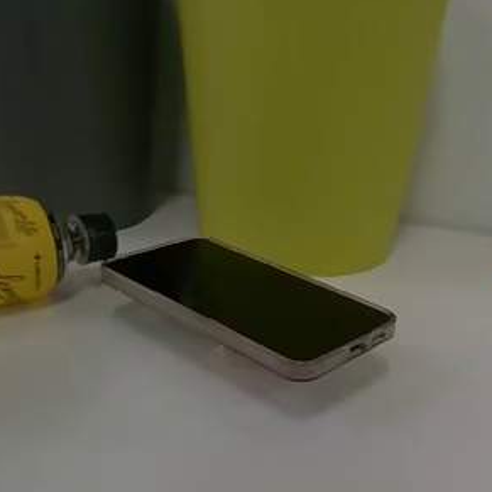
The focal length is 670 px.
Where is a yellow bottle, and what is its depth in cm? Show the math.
Location: (10, 249)
Endpoints: (27, 198), (27, 301)
Apparent span = 301 - 198 = 103 px
Real span ≈ 6.2 cm
Depth = focal length · real span / apparent span = 670 · 6.2 / 103 = 40.3 cm
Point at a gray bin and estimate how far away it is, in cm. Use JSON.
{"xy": [48, 38], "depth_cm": 44.5}
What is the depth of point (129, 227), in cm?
56.5
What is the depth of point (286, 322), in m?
0.337
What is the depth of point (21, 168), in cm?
49.0
